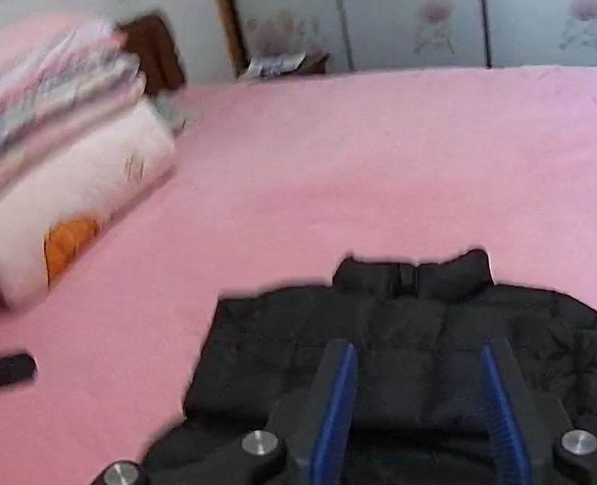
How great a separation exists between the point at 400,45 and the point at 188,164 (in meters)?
1.33

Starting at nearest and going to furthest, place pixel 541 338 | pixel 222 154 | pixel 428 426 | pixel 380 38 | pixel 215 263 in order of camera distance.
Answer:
pixel 428 426 < pixel 541 338 < pixel 215 263 < pixel 222 154 < pixel 380 38

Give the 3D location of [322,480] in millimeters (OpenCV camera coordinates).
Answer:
(2, 42, 77)

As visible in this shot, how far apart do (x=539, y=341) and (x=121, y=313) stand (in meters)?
0.66

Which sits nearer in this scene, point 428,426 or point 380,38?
point 428,426

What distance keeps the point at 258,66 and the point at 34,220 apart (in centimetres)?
153.2

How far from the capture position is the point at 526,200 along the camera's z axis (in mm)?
724

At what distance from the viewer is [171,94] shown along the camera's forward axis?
190.2 cm

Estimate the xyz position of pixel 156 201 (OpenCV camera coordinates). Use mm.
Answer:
(-353, -96, 1125)

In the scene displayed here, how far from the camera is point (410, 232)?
0.74 metres

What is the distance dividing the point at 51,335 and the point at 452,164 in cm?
84.7

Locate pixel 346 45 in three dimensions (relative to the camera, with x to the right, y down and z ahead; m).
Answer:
(0.205, -0.975, 2.204)

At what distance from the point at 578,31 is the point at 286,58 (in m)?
1.44

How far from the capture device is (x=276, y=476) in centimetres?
7.8

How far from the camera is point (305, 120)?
1.34 m

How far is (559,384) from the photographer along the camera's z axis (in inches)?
15.85

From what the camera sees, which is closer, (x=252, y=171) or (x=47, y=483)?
(x=47, y=483)

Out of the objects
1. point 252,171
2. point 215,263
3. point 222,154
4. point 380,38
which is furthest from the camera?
point 380,38

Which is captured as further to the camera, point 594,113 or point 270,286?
point 594,113

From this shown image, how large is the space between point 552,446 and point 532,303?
485mm

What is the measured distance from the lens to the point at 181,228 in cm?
97.6

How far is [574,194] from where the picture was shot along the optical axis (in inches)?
27.30

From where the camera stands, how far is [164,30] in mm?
1839
